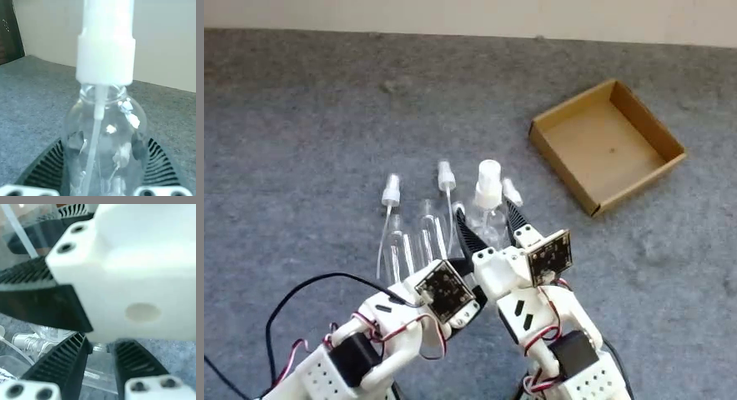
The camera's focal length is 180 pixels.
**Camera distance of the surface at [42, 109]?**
The surface at [42, 109] sits about 39.9cm away.

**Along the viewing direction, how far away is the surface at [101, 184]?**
Somewhere near 10.2cm.

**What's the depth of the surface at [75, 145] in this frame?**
The camera is 10.1cm from the surface at [75, 145].

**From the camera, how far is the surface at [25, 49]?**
Depth: 71.8cm.

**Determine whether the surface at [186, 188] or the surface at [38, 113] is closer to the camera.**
The surface at [186, 188], it seems.

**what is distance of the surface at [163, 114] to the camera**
It's 36.3cm away.

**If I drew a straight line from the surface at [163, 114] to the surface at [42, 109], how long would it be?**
25.2cm

